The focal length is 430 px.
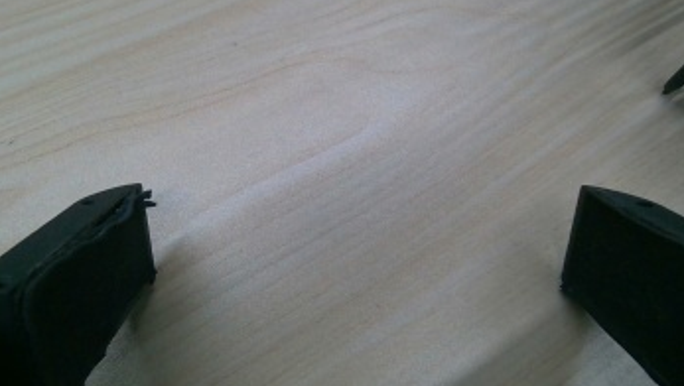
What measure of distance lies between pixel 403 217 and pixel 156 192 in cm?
6.4

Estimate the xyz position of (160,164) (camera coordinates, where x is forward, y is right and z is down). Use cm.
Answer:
(11.2, -4.8, -0.8)

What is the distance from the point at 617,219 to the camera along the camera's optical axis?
0.08 meters

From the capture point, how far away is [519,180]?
0.380ft

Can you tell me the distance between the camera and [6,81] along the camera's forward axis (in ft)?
0.39

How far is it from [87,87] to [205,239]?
0.195 feet

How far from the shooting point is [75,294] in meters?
0.06

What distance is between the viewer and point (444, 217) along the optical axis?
0.11m

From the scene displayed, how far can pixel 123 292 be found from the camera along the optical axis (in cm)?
7.5

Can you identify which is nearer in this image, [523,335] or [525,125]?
[523,335]

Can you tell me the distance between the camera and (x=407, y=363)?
9.8 centimetres

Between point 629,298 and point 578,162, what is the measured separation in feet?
0.17

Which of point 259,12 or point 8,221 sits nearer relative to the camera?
point 8,221

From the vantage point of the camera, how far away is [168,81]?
121mm

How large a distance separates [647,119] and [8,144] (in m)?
0.18

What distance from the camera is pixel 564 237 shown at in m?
0.11

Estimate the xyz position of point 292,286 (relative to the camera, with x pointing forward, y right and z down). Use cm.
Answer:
(10.2, -1.2, 2.2)

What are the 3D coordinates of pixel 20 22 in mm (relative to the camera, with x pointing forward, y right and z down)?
(127, -101, -53)

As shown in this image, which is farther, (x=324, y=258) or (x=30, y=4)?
(x=30, y=4)

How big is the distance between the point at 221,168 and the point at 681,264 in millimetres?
96

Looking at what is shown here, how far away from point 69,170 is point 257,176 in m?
0.05
